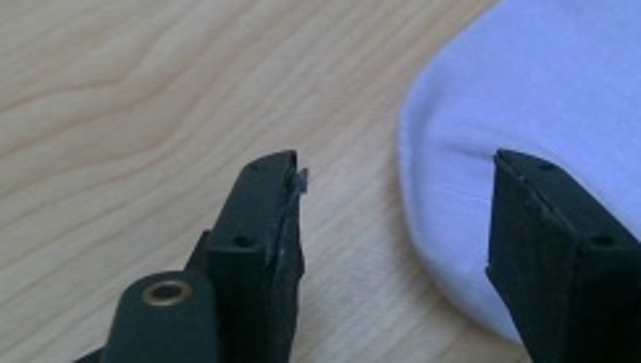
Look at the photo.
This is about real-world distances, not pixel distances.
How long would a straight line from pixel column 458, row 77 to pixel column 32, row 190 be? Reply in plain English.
About 11.5 cm apart.

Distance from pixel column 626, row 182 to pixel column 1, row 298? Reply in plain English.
Close to 15.3 cm.

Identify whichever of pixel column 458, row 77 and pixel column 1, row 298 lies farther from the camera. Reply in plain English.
Pixel column 458, row 77 is farther.

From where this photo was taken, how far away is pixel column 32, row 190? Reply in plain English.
14.5 cm, roughly.

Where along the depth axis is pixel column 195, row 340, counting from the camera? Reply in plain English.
Approximately 6.3 cm.

